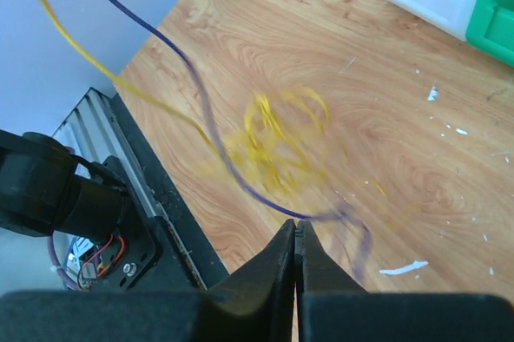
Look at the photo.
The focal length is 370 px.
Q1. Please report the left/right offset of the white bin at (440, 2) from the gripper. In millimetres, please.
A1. right: 99 millimetres

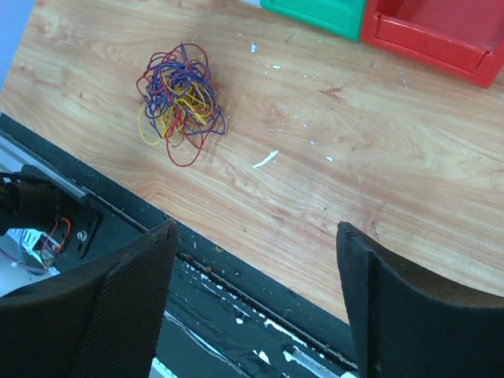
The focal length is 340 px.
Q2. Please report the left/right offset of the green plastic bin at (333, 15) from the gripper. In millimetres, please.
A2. right: 64 millimetres

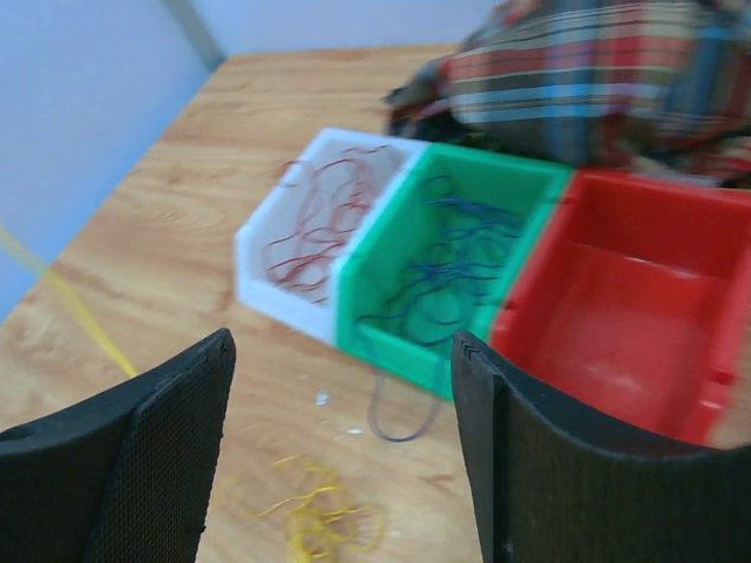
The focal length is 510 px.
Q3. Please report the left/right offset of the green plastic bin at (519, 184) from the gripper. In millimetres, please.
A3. right: 124 millimetres

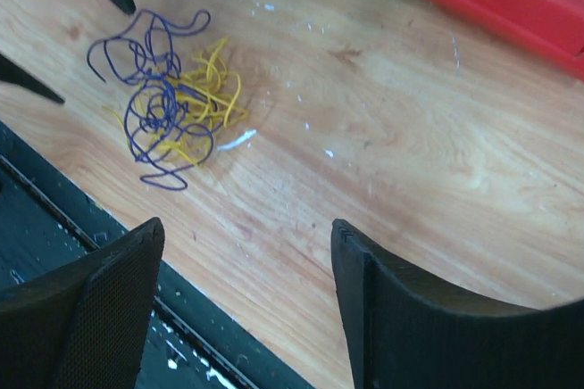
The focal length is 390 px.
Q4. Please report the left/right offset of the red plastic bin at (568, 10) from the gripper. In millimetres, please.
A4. right: 156 millimetres

